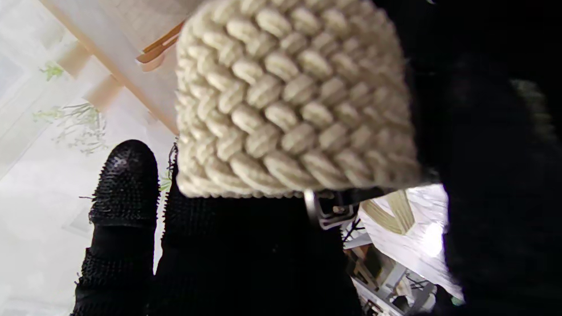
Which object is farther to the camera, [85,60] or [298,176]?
[85,60]

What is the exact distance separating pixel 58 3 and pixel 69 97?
10.8 centimetres

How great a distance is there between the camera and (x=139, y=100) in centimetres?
44.7

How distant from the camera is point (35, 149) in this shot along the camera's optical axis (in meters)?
0.348

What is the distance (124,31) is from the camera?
39.5 cm

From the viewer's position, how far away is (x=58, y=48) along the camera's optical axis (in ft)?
1.098

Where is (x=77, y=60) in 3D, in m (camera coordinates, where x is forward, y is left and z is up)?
(0.356, 0.251, 0.122)

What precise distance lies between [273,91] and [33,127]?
15.97 inches

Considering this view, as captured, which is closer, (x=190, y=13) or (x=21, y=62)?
(x=21, y=62)

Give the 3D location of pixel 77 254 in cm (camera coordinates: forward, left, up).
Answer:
(44.0, 30.8, -14.6)

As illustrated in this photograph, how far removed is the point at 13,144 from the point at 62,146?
5.4 cm

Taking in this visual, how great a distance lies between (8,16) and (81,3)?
0.080 metres

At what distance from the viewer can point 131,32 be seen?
0.403m

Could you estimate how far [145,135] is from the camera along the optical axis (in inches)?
18.76

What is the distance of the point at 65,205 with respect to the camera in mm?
401

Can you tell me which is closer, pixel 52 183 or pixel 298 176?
pixel 298 176

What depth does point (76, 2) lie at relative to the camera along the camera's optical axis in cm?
33.5
